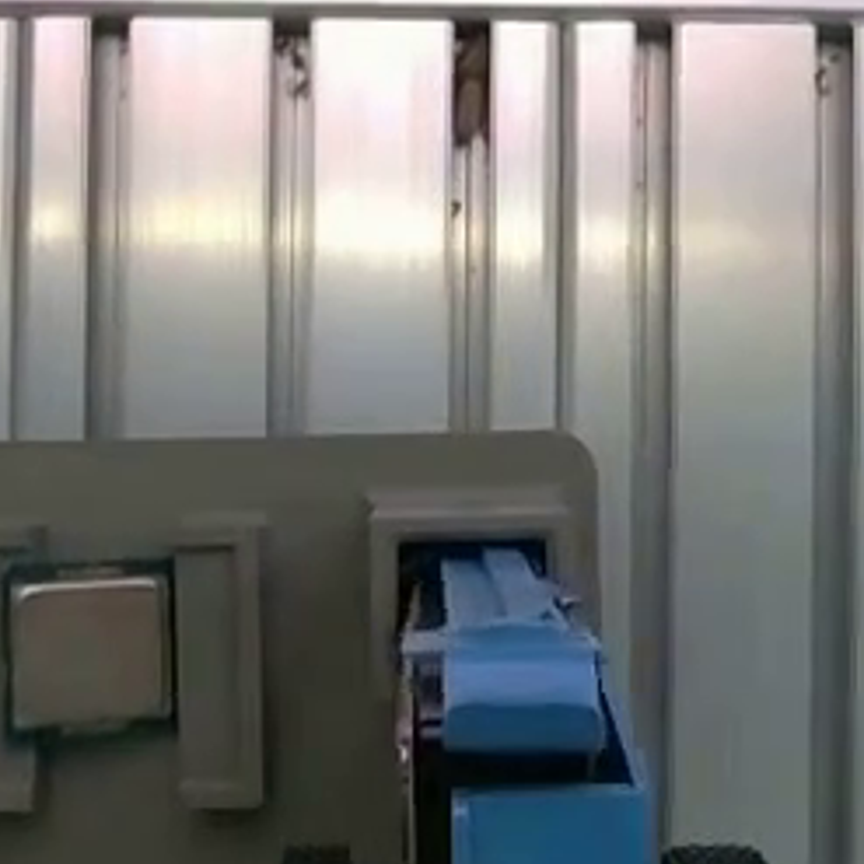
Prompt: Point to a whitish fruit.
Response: Whitish fruit not found.

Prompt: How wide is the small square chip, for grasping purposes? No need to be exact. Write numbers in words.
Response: Three centimetres.

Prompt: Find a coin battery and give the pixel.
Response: Not in view.

